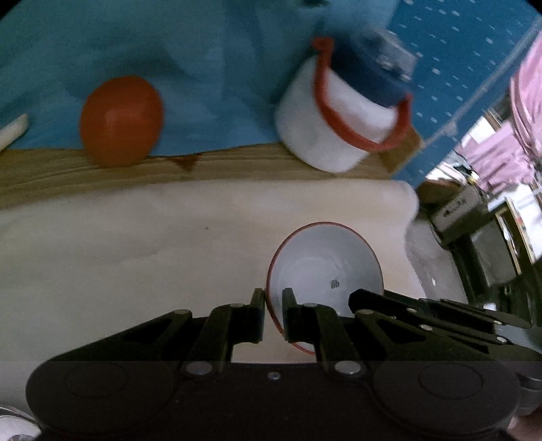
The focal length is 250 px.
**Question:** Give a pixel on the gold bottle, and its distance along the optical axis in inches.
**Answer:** no gold bottle visible

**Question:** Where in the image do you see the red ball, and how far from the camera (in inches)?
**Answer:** (122, 120), 5.7 inches

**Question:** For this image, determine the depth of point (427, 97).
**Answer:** 12.4 inches

